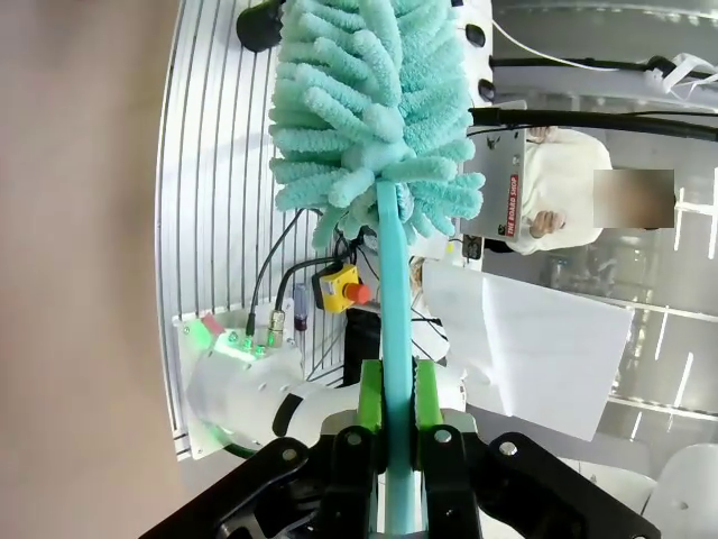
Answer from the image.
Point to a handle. (x=394, y=281)
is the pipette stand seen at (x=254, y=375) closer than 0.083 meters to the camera can't see any pipette stand
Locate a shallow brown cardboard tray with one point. no shallow brown cardboard tray in this image
